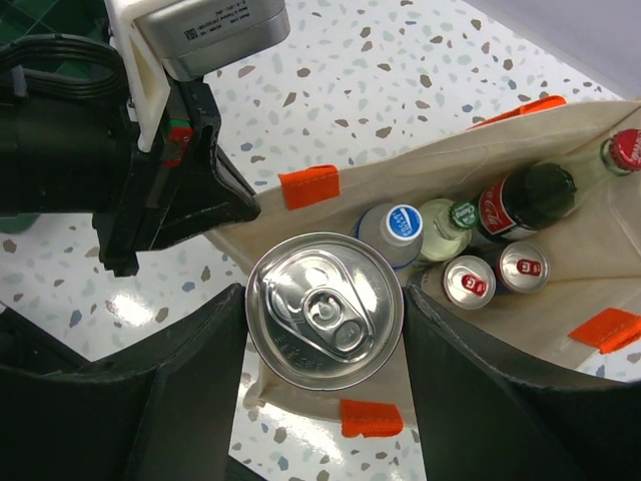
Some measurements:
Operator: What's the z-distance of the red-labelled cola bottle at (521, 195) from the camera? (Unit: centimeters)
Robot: It's roughly 34.0 centimeters from the lens.
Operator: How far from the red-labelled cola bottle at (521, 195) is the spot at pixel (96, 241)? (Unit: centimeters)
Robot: ~48.5 centimeters
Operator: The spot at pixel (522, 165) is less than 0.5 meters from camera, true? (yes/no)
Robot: Yes
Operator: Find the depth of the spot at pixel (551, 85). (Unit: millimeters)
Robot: 575 millimeters.
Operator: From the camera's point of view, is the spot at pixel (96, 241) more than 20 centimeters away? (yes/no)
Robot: Yes
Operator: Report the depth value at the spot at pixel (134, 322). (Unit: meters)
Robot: Depth: 0.478 meters.
